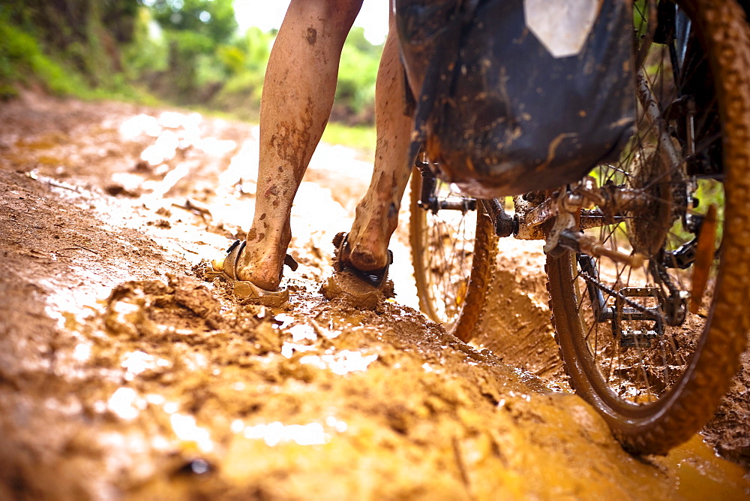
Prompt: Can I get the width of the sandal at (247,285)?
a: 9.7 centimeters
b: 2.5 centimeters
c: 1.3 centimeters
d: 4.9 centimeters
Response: a

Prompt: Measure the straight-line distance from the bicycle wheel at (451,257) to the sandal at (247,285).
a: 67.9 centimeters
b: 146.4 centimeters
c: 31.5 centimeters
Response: a

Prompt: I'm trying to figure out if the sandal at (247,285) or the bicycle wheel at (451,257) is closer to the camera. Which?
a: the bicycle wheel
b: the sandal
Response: b

